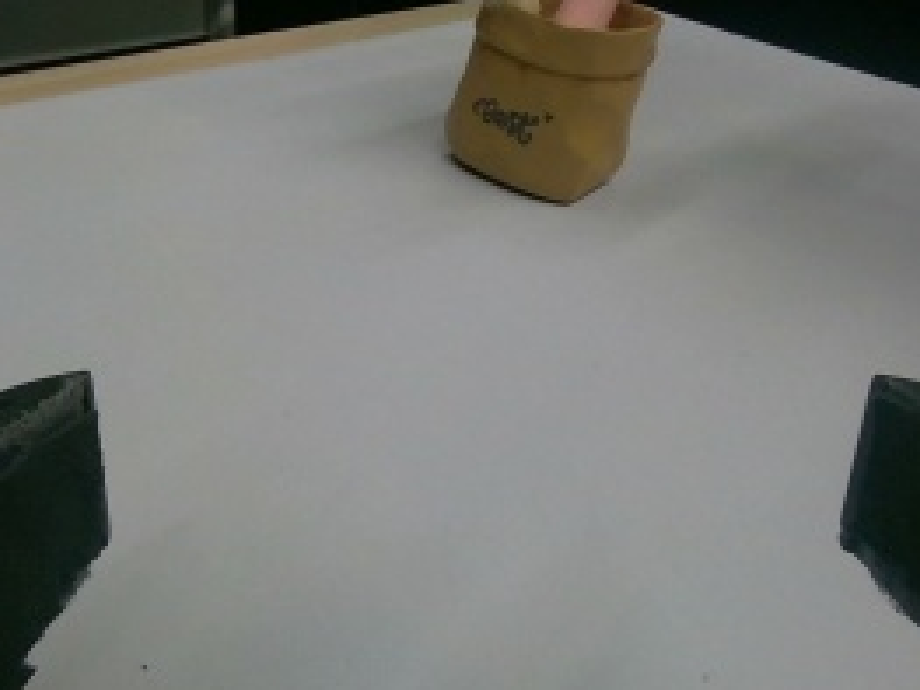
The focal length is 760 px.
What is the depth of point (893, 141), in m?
0.477
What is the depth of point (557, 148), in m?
0.327
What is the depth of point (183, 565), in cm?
17.2
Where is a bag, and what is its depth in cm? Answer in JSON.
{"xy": [550, 78], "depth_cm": 31.3}
